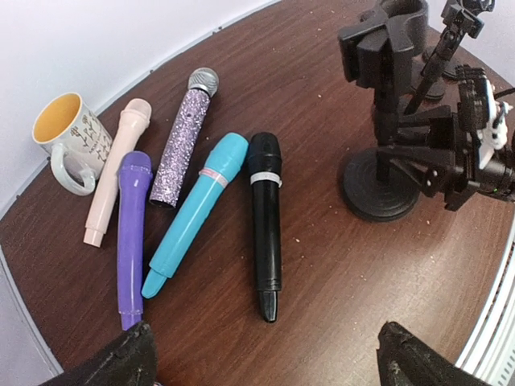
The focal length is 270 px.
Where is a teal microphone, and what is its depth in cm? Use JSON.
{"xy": [226, 158], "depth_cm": 33.4}
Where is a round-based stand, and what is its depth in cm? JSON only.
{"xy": [376, 201], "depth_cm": 33.1}
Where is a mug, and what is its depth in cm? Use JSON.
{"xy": [67, 130], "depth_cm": 26.5}
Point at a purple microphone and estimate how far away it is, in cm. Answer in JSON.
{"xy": [203, 84], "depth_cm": 38.5}
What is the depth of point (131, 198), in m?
0.317
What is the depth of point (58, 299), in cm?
29.6
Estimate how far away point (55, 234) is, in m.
0.334
